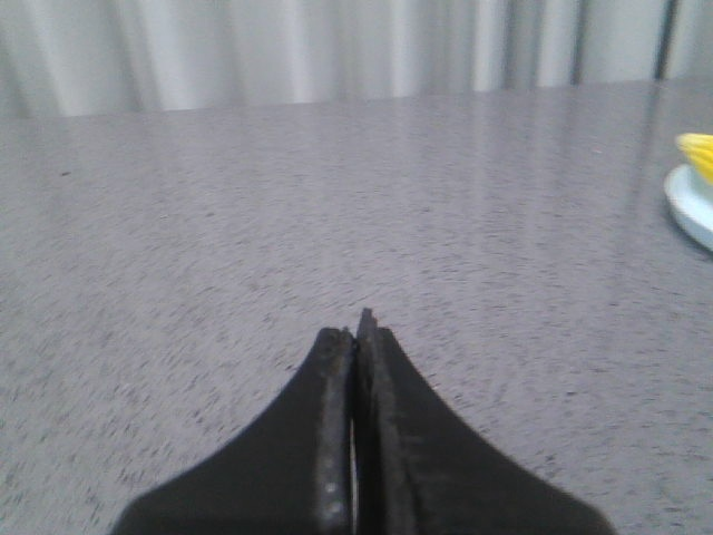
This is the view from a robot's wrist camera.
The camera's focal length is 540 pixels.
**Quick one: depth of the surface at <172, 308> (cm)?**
33.2 centimetres

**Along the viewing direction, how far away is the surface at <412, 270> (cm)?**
35.6 centimetres

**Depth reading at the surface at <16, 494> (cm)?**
22.3 centimetres

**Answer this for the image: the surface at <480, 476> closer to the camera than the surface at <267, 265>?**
yes

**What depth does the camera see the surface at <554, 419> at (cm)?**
24.5 centimetres

